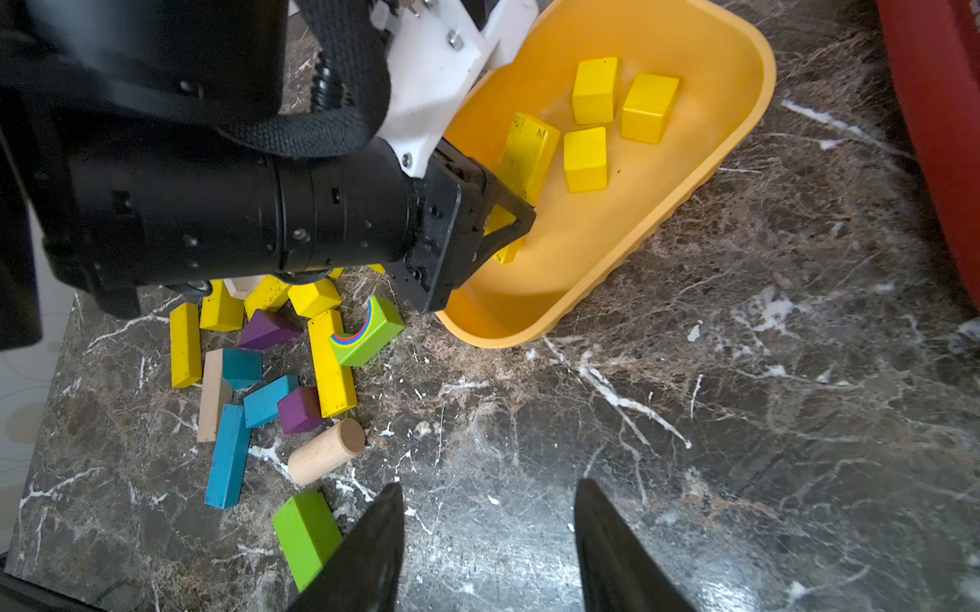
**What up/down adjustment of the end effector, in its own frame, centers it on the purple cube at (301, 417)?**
Down 12.8 cm.

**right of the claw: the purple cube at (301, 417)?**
No.

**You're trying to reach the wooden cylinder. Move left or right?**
Left.

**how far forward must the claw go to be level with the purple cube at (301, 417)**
16.2 cm.

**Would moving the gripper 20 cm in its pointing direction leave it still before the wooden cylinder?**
No.

